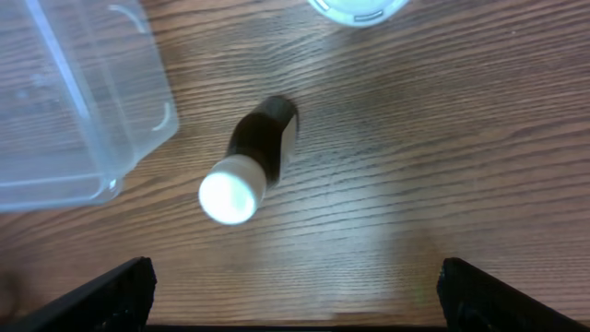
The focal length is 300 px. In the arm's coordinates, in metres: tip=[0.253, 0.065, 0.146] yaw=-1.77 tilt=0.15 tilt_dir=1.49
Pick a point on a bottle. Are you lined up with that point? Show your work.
Bottle: at (241, 178)
Going straight down, the gripper lands at: (323, 122)
Gap right in the picture ~ -0.032 m
Gap up in the picture ~ 0.006 m, ignoring height (the point only appears below the landing spot because of the viewpoint)
Picture right, in the arm's axes = (cos(yaw), sin(yaw)) = (cos(-1.77), sin(-1.77)) = (-0.198, -0.980)
Picture up, in the arm's axes = (-sin(yaw), cos(yaw)) = (0.980, -0.198)
Move = gap right * picture right + gap up * picture up = -0.032 * (-0.198, -0.980) + 0.006 * (0.980, -0.198) = (0.012, 0.030) m
Target = tip + move = (0.253, 0.065) + (0.012, 0.030) = (0.265, 0.095) m
Length of the move = sqrt(0.012**2 + 0.030**2) = 0.032 m
Lined up (within 0.02 m)? 0.032 >= 0.02, so no
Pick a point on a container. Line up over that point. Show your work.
Container: at (56, 142)
Going straight down, the gripper lands at: (323, 122)
Gap right in the picture ~ -0.262 m
Gap up in the picture ~ -0.035 m
Picture right, in the arm's axes = (cos(yaw), sin(yaw)) = (cos(-1.77), sin(-1.77)) = (-0.198, -0.980)
Picture up, in the arm's axes = (-sin(yaw), cos(yaw)) = (0.980, -0.198)
Move = gap right * picture right + gap up * picture up = -0.262 * (-0.198, -0.980) + (-0.035) * (0.980, -0.198) = (0.018, 0.264) m
Target = tip + move = (0.253, 0.065) + (0.018, 0.264) = (0.271, 0.329) m
Length of the move = sqrt(0.018**2 + 0.264**2) = 0.265 m
Lined up before moving (within 0.02 m)? 0.265 >= 0.02, so no
